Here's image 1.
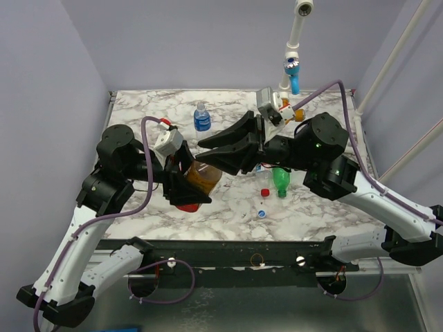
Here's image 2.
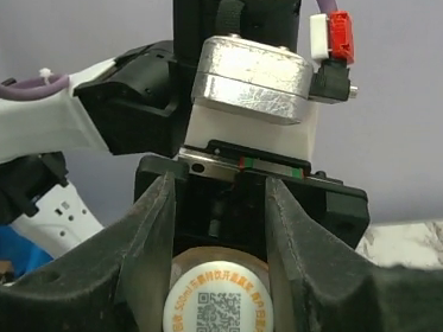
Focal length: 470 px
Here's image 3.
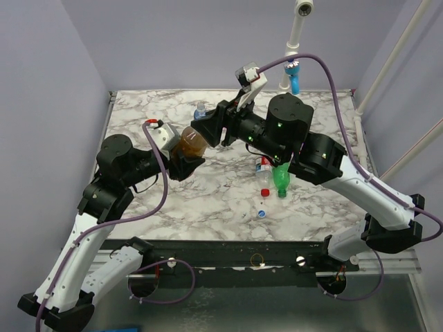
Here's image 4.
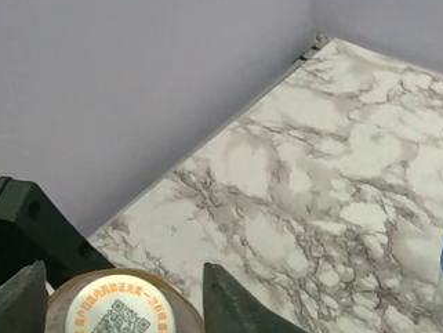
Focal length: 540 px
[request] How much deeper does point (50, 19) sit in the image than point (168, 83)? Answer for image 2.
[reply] 323 mm
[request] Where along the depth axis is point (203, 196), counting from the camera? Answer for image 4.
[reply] 782 mm
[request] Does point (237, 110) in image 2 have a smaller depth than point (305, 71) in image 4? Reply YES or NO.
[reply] YES
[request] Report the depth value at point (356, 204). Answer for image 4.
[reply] 719 mm
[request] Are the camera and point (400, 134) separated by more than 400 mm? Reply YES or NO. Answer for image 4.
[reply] YES
